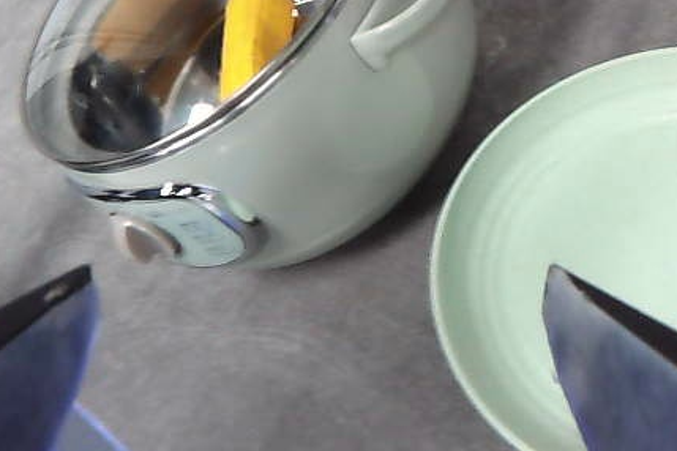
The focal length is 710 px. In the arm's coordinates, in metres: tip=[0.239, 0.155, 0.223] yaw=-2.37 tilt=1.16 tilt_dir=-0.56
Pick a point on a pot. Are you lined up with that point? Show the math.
Pot: at (357, 133)
Spot straight below the gripper: below the image
Error right in the image: about -0.047 m
Error up in the image: about 0.162 m
Image right, in the arm's axes = (cos(yaw), sin(yaw)) = (cos(-2.37), sin(-2.37)) = (-0.717, -0.697)
Image up, in the arm's axes = (-sin(yaw), cos(yaw)) = (0.697, -0.717)
Move = error right * image right + error up * image up = -0.047 * (-0.717, -0.697) + 0.162 * (0.697, -0.717) = (0.147, -0.083) m
Goal = tip + move = (0.239, 0.155) + (0.147, -0.083) = (0.386, 0.072) m
Length of the move = sqrt(0.147^2 + (-0.083)^2) = 0.169 m
Lined up (within 0.02 m)? 0.169 >= 0.02, so no
